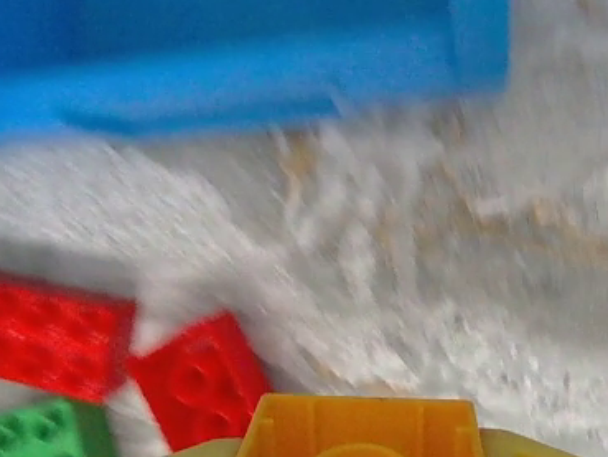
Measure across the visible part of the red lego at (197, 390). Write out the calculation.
True span ~ 3.6 cm
Endpoints: (153, 414), (256, 359)
Span in the image = sqrt((256 - 153)**2 + (414 - 359)**2) = 117 px
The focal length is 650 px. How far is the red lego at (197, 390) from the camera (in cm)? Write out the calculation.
Distance from the camera = focal length * true span / span in the image = 650 * 3.6 / 117 = 20.0 cm
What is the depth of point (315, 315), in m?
0.211
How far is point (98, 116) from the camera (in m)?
0.168
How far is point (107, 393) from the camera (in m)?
0.212
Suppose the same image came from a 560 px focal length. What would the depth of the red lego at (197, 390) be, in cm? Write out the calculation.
Distance from the camera = focal length * true span / span in the image = 560 * 3.6 / 117 = 17.2 cm
